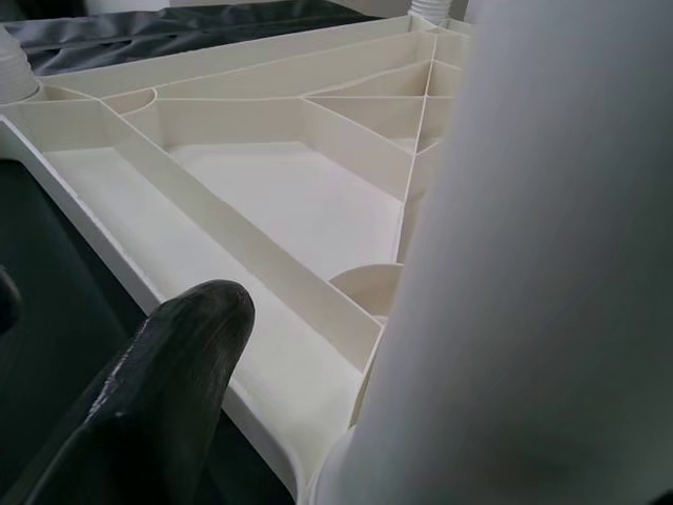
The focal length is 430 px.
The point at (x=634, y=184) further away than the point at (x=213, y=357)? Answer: no
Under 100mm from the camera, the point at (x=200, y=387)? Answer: yes
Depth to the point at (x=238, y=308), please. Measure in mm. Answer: 88mm
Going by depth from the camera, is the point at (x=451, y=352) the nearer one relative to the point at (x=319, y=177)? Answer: yes
